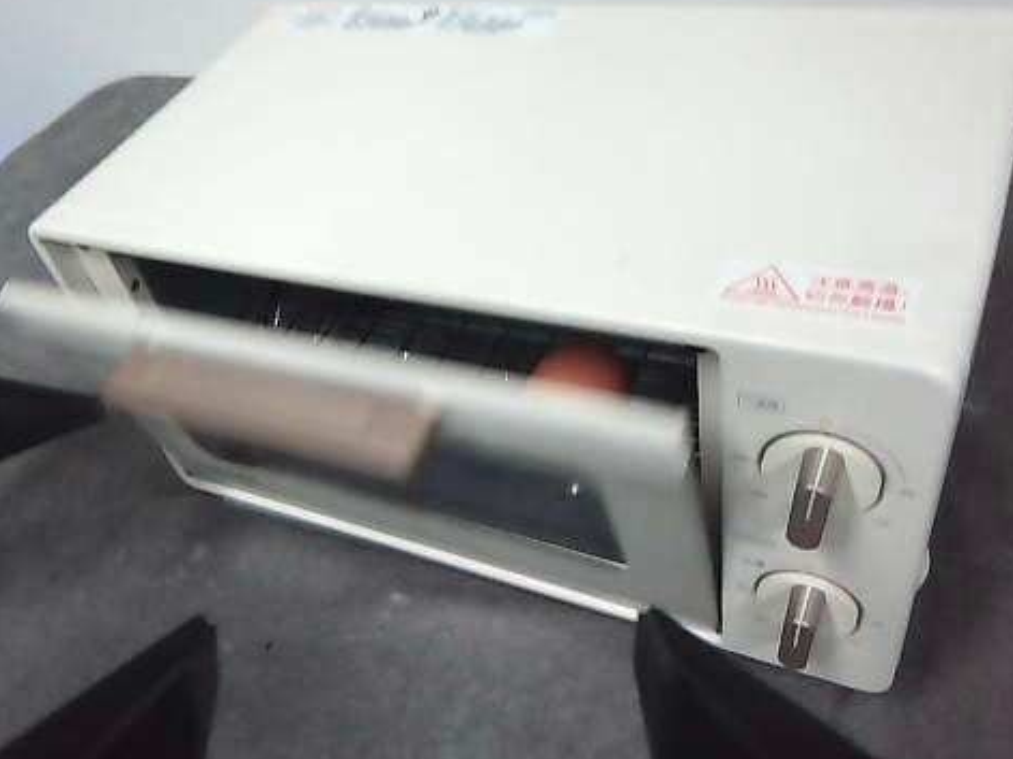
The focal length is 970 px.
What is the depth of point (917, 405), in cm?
26.9
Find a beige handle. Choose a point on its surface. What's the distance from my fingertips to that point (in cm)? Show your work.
Where the fingertips would meet: pixel (431, 644), depth ~ 12.3 cm
Beige handle: pixel (375, 435), depth ~ 32.0 cm
Forward = object depth - fingertip depth = 32.0 - 12.3 = 19.7 cm
Right of the fingertips ~ -1.7 cm
Down from the fingertips ~ -2.2 cm
Total distance = sqrt(forward**2 + right**2 + down**2) = sqrt(19.7**2 + (-1.7)**2 + (-2.2)**2) = 19.9 cm
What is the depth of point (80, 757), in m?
0.086
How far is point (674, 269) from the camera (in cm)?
30.8
